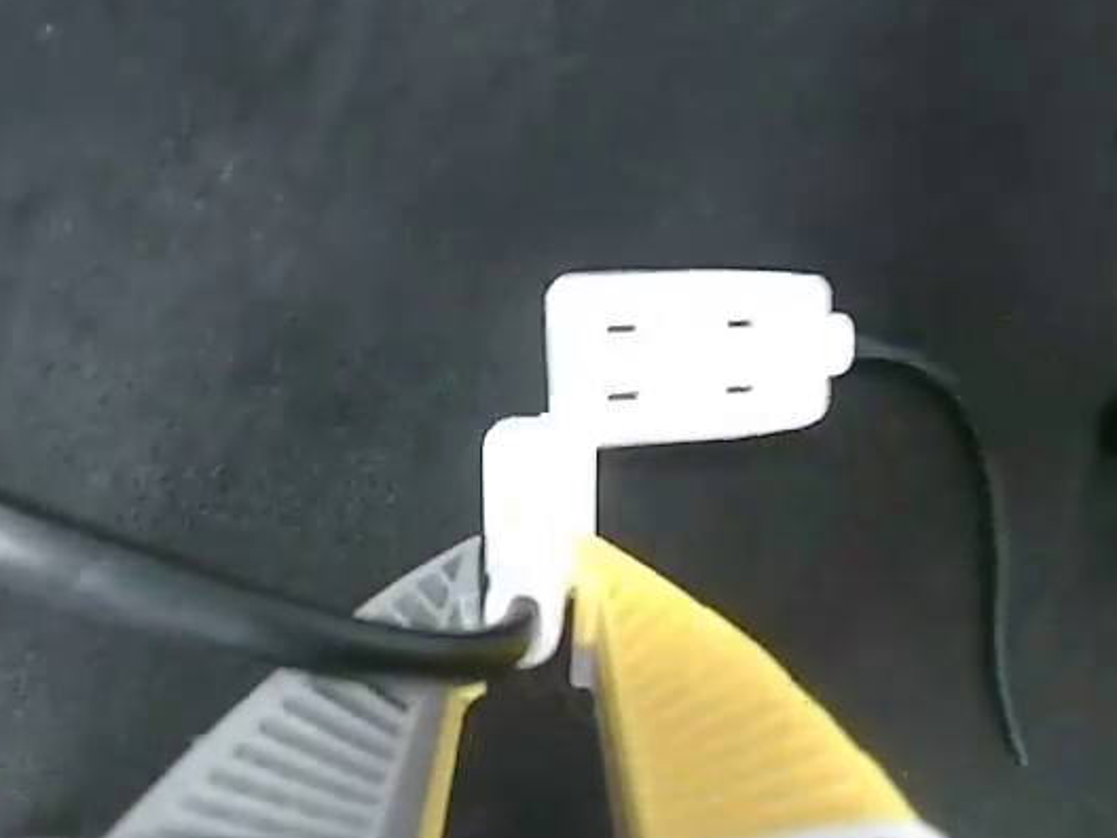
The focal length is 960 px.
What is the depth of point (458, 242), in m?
0.177
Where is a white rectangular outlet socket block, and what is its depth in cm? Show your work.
Position in the image: (661, 356)
Edge pixels: (697, 271), (704, 438)
Apparent size = sqrt((704 - 697)**2 + (438 - 271)**2) = 167 px
Physical size ~ 3.0 cm
Distance = focal length * physical size / apparent size = 960 * 3.0 / 167 = 17.2 cm
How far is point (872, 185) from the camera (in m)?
0.191
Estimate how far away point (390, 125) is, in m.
0.171
